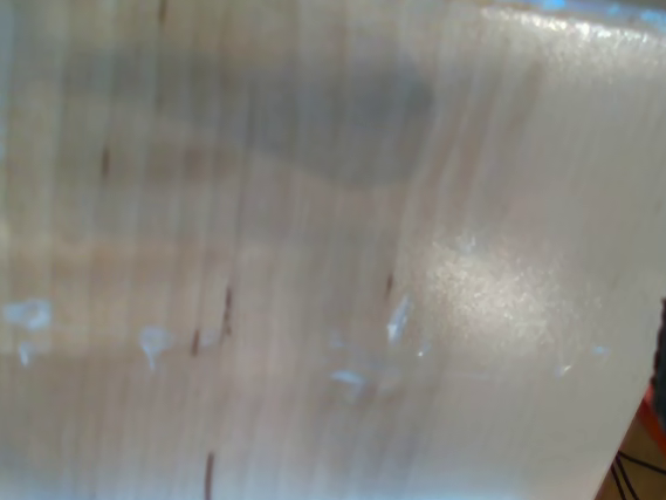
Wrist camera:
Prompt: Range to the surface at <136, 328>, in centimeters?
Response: The camera is 12.8 cm from the surface at <136, 328>.

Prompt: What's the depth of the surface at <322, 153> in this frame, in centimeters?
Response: Depth: 11.7 cm.

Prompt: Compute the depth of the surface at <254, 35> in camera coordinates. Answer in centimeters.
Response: I'd estimate 10.6 cm.

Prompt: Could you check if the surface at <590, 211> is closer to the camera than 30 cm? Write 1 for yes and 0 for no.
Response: 1

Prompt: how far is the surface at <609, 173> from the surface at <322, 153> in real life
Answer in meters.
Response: About 0.053 m, straight-line.

